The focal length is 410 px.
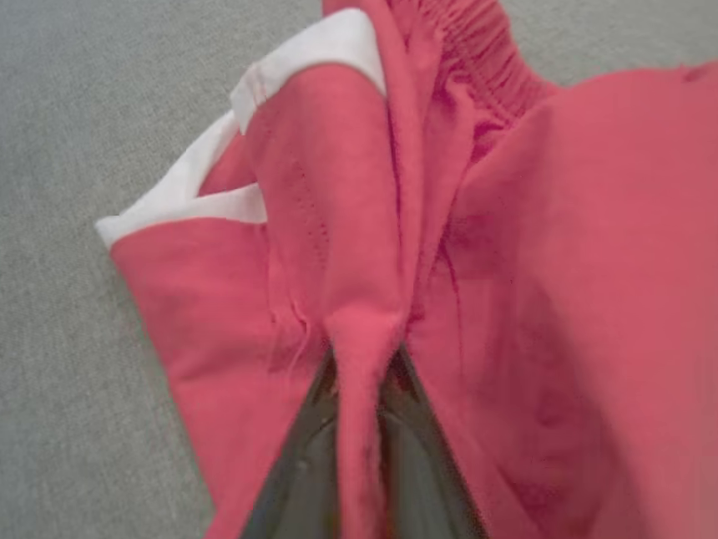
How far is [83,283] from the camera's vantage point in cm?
14.4

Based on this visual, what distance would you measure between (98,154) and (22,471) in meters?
0.124

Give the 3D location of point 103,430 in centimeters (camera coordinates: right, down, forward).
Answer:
(-7.5, 4.7, 11.5)

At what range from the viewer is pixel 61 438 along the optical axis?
117 millimetres

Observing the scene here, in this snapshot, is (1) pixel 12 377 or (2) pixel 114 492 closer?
(2) pixel 114 492

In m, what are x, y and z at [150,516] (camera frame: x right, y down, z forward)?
(-0.055, 0.065, 0.101)

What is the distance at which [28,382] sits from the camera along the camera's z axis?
129mm

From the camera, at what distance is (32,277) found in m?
0.148

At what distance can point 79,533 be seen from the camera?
102 millimetres

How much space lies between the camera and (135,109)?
0.613 feet

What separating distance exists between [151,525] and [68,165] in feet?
0.480

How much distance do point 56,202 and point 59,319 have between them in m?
0.053

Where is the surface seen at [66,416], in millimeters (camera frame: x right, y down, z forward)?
(-89, 44, 120)

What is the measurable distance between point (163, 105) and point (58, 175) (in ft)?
0.170

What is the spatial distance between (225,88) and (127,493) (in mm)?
157

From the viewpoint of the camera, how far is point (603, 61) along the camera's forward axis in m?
0.176

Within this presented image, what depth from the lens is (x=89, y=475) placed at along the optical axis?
110 mm

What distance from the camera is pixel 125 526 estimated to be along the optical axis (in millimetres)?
101

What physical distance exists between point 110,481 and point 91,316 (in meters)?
0.056

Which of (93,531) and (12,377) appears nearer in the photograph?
(93,531)
